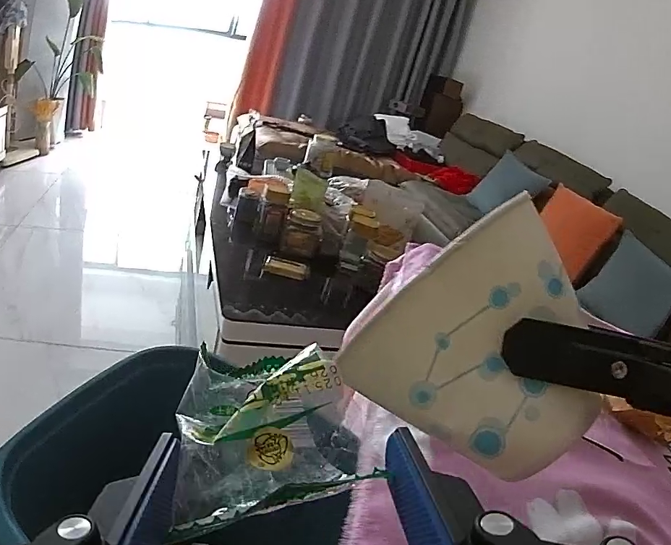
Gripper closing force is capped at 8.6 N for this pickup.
Camera-wise, pixel (137, 79) or pixel (91, 31), which is closer? Use a full sentence.

In the comparison between pixel (137, 79) and pixel (91, 31), the closer to the camera is pixel (91, 31).

Work out how far pixel (369, 535) is from the camera's viewpoint. Use a full sentence.

From the viewpoint of this photo, pixel (369, 535) is 0.15 metres away.

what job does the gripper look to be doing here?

Throwing trash into a bin.

Of pixel (385, 97) and the bin at (49, 459), which one is farther from the camera? Use a full sentence.

Comparing how far the bin at (49, 459) and pixel (385, 97) are from the camera, the farther is pixel (385, 97).

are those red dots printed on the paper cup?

No, the dots on the cup are blue.

Can you estimate how far the bin at (49, 459) is from pixel (385, 97)? Use a full sentence.

The distance from pixel (385, 97) to the bin at (49, 459) is 3.69 metres.

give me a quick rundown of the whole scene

A gripper's jaws are in the foreground with a crumpled clear and green wrapper over a dark bin, and a second black arm holds a paper cup beside it. Behind them is a living room with a dark-topped table crowded with jars, plus a sofa with blue and orange cushions. Bright light comes in past grey and orange curtains onto a shiny tiled floor.

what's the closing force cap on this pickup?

It's capped at 8.6 N.

